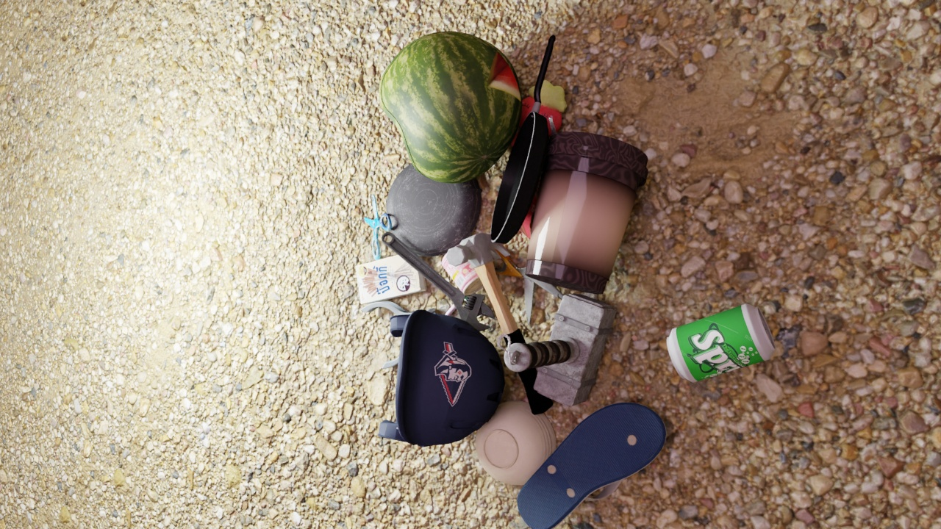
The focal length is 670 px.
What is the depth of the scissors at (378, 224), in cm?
135.8
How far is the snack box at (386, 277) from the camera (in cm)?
136.1
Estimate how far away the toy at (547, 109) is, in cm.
121.2
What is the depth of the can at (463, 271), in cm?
123.8
